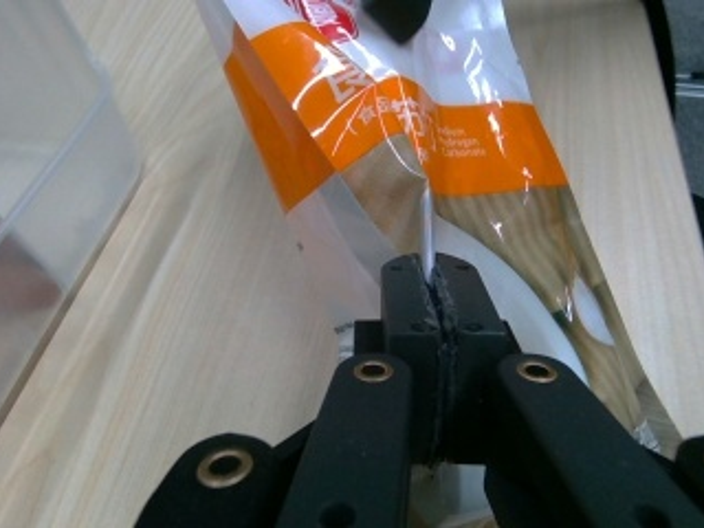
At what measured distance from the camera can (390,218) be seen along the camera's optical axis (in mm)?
124

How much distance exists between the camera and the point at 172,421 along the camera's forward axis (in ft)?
0.566

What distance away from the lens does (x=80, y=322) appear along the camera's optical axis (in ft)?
0.655

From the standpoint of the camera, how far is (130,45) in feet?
1.023

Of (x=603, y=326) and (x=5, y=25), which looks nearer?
(x=603, y=326)

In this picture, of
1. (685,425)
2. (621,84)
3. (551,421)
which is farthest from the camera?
(621,84)

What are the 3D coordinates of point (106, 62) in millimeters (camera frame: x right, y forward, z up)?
(-151, 303, 124)

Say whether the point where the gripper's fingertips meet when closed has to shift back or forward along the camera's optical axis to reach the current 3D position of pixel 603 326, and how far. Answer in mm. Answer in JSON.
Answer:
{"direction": "forward", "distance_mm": 25}

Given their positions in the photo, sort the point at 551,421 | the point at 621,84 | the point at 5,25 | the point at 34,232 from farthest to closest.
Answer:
the point at 621,84, the point at 5,25, the point at 34,232, the point at 551,421

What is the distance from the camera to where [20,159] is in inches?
10.07

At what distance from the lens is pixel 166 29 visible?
318mm

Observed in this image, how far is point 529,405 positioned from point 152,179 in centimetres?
22.5

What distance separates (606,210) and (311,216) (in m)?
0.143

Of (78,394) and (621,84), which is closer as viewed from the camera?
(78,394)

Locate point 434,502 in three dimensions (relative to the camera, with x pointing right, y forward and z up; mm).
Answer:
(16, 89, -45)

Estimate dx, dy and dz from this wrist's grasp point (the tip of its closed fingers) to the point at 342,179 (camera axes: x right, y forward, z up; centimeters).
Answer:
(-1.9, 0.9, 2.9)

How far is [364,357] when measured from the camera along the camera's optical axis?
7.6 cm

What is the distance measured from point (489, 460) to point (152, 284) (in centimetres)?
16.8

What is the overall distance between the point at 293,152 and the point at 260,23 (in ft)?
0.113

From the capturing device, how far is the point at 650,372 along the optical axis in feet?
0.540

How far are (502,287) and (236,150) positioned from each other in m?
0.168

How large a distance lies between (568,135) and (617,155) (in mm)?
25

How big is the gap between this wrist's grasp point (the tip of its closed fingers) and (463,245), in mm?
28

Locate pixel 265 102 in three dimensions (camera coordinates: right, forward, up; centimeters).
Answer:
(-2.4, 13.4, 4.5)

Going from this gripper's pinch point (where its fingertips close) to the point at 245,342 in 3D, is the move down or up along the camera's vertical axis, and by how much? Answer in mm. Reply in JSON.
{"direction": "down", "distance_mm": 23}

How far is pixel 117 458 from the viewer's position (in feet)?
0.548

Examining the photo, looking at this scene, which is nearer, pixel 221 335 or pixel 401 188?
pixel 401 188
